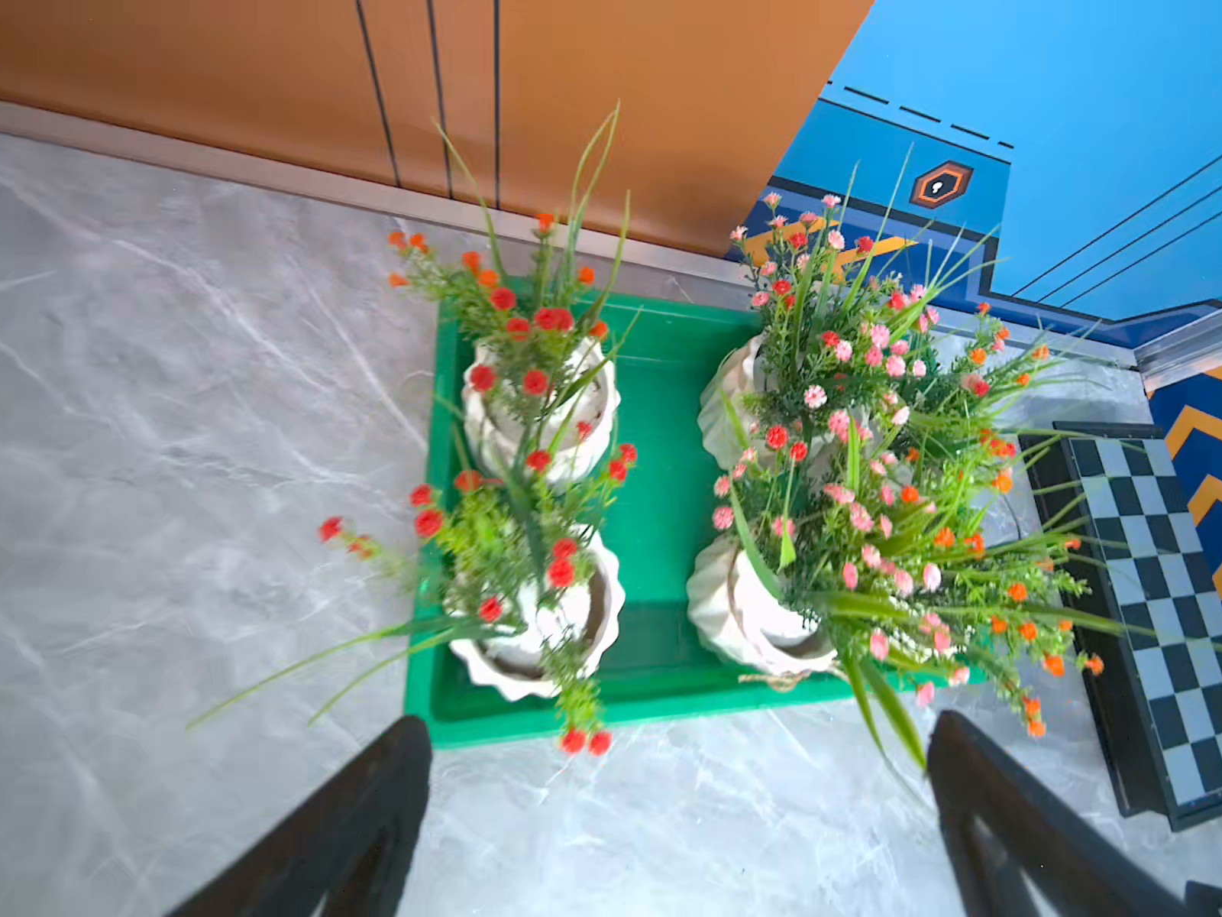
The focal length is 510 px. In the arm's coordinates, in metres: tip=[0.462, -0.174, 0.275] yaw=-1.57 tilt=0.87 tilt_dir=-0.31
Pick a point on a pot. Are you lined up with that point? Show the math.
Pot: pixel (502, 660)
Where the gripper would land if lowered vertically: (581, 695)
Error right in the picture ≈ -0.029 m
Error up in the picture ≈ 0.012 m
Picture right, in the arm's axes = (cos(yaw), sin(yaw)) = (cos(-1.57), sin(-1.57)) = (0.001, -1.000)
Picture up, in the arm's axes = (-sin(yaw), cos(yaw)) = (1.000, 0.001)
Move = error right × picture right + error up × picture up = -0.029 × (0.001, -1.000) + 0.012 × (1.000, 0.001) = (0.012, 0.029) m
Goal = tip + move = (0.462, -0.174) + (0.012, 0.029) = (0.474, -0.145) m
Length of the move = √(0.012² + 0.029²) = 0.031 m
Lined up (within 0.02 m)? 0.031 ≥ 0.02, so no
